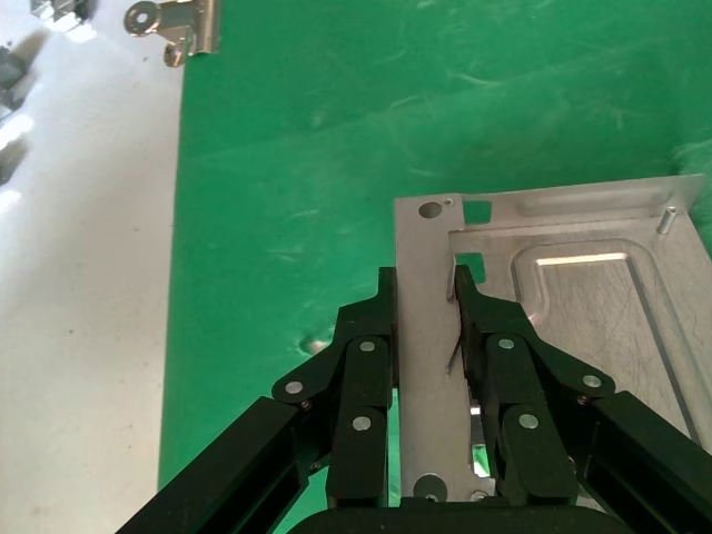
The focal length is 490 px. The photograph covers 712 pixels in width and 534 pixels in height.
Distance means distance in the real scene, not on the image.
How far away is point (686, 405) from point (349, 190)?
15.3 cm

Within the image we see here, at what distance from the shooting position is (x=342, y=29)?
251 millimetres

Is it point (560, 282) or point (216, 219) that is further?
point (216, 219)

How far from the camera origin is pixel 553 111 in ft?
0.650

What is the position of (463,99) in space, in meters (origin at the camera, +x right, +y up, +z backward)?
(0.048, 0.075, -0.214)

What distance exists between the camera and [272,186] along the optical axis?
23.7cm

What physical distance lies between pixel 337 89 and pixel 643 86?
5.37 inches

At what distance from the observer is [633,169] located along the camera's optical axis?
7.10 inches

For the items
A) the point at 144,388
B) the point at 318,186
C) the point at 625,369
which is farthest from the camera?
the point at 144,388

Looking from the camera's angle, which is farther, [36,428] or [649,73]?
[36,428]

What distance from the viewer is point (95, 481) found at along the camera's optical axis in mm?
333

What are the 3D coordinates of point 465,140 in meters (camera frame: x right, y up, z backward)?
(0.048, 0.055, -0.208)

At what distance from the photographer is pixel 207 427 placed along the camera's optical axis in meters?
0.209

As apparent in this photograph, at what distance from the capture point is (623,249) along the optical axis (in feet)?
0.555

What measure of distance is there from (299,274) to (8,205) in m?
0.392

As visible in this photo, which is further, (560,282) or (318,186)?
(318,186)

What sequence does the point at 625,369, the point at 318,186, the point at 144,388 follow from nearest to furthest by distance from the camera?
the point at 625,369 < the point at 318,186 < the point at 144,388

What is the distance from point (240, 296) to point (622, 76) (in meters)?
0.189

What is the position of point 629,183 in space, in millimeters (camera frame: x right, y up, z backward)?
(98, 30, -167)

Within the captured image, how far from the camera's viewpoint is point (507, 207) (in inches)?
7.01

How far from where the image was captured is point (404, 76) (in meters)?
0.229

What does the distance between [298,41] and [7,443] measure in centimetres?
35.5

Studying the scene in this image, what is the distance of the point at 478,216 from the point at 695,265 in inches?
3.09
